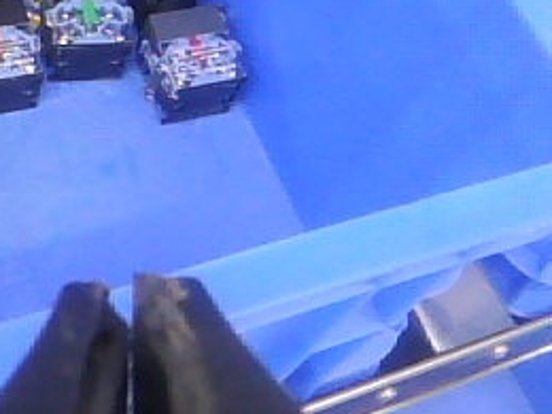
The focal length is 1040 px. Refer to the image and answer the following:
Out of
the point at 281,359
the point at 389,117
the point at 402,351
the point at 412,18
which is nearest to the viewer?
the point at 281,359

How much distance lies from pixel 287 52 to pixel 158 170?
0.072m

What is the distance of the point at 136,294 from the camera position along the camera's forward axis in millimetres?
126

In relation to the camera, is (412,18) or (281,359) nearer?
(281,359)

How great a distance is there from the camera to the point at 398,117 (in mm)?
368

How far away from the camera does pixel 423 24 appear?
13.57 inches

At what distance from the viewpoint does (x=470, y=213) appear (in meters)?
0.268

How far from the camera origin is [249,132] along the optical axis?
45.2 centimetres

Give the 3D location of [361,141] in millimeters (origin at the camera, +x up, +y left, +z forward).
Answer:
(24, -31, 390)

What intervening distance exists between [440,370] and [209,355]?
0.340m

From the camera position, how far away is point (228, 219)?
42.9 cm

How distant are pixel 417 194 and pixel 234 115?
11.1 centimetres

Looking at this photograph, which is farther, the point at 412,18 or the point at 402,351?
the point at 402,351

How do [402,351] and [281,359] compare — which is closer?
[281,359]

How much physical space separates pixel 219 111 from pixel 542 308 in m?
0.155

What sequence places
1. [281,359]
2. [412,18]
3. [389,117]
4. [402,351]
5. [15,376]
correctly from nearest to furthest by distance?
[15,376] < [281,359] < [412,18] < [389,117] < [402,351]

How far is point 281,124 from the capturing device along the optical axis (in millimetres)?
434

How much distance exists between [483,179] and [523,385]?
0.829 m

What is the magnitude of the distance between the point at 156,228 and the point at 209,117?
0.060m

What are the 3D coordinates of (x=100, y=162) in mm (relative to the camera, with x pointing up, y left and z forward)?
(18, 71, 423)

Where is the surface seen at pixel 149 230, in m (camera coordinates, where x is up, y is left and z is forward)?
(-0.010, 0.050, 0.415)

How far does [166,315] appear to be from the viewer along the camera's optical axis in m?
0.118

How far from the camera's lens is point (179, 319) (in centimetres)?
11.6
